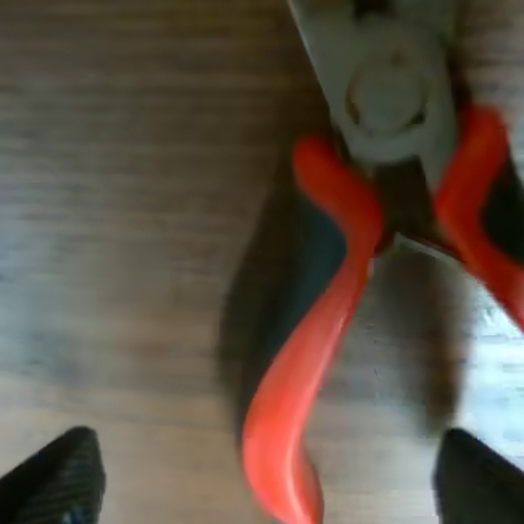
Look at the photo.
Prompt: Where do I need to move, side to side and up and down, to be pointing at the pliers?
Response: Right: 1.7 cm, then up: 5.9 cm

